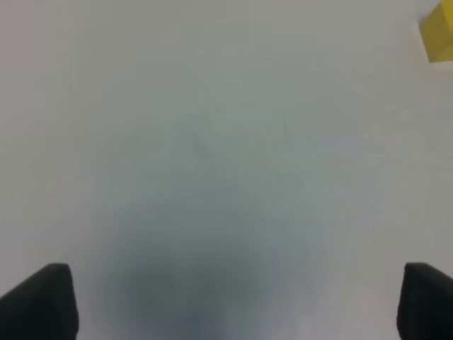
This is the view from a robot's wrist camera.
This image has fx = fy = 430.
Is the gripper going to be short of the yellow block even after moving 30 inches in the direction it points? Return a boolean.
false
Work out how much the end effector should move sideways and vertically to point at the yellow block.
7.2 inches to the right and 1.7 inches up, then it's aligned.
